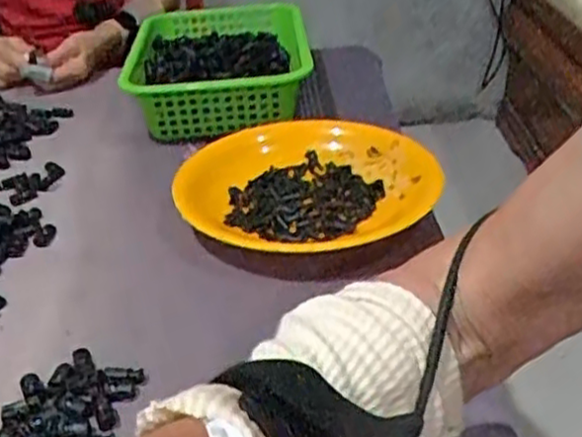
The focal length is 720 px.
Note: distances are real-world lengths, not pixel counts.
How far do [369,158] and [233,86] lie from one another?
172mm

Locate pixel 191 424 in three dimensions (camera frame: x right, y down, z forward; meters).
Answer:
(-0.031, 0.065, 0.225)

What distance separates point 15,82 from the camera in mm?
997

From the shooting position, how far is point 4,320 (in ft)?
1.898

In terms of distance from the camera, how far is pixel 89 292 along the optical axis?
59.7cm

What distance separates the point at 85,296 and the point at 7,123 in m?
0.410

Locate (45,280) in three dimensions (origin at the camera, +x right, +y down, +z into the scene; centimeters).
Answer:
(-21.1, 5.3, 61.3)

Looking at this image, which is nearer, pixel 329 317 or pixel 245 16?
pixel 329 317

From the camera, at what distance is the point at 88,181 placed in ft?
2.541

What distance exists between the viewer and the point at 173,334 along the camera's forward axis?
0.558 meters

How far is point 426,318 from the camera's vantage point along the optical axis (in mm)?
317

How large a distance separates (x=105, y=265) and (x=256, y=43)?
473 millimetres

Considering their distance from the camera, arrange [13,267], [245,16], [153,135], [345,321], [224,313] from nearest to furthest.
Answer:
[345,321]
[224,313]
[13,267]
[153,135]
[245,16]

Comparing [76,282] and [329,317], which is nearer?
[329,317]

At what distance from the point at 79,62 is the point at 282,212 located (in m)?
0.476

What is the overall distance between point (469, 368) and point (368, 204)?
1.243ft

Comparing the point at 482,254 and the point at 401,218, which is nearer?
the point at 482,254

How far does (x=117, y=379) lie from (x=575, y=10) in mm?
1212

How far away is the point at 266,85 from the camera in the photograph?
32.11 inches

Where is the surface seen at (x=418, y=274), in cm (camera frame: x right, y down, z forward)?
(5.9, 2.6, 34.0)

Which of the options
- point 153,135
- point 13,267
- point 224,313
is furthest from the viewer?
point 153,135

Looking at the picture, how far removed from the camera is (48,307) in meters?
0.583

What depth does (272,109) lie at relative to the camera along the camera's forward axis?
0.831 metres
